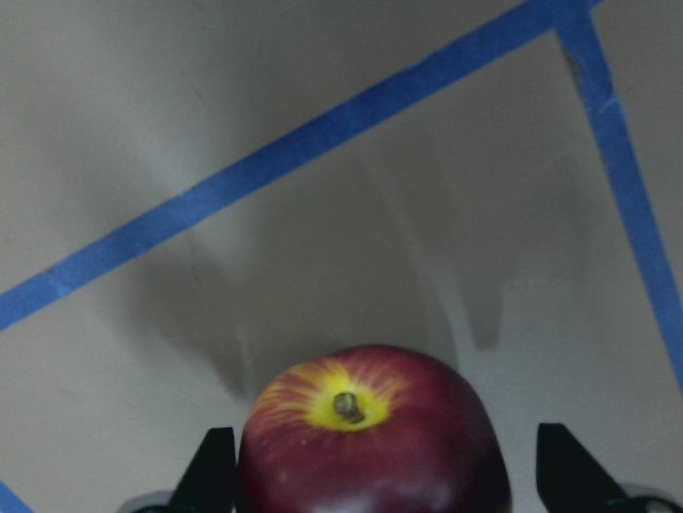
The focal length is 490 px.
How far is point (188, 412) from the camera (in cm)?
17.4
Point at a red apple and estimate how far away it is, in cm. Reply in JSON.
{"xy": [366, 428], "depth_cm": 12.7}
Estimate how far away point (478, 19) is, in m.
0.138
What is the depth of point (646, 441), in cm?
19.2
